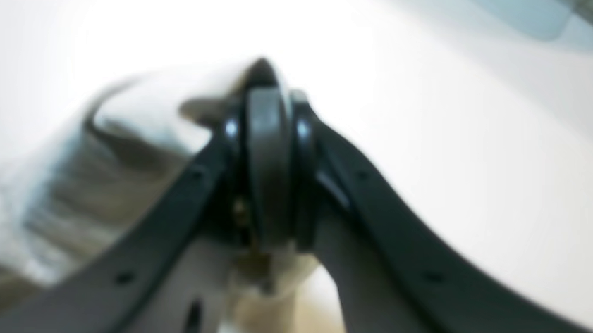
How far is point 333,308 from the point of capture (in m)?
0.27

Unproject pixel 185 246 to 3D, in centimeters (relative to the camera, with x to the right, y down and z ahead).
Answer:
(-1.9, 1.4, 6.7)

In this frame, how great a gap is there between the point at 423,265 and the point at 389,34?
12.32 inches

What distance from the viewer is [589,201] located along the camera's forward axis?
329 mm

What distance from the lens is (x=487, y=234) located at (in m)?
0.30

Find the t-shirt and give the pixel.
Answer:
(113, 174)

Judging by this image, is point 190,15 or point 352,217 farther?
point 190,15

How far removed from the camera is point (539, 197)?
322 mm

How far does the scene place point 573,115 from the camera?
1.155 feet

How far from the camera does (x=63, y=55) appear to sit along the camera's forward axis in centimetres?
27.1

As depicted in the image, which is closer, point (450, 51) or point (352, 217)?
point (352, 217)

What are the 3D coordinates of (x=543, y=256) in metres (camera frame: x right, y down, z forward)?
(0.191, 0.069, 0.308)

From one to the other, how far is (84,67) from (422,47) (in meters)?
0.28

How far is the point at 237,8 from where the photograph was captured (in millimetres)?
313

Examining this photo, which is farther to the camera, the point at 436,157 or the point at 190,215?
the point at 436,157

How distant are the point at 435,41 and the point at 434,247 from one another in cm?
32.4

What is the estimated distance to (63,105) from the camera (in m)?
0.26

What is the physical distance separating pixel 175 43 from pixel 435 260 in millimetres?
281
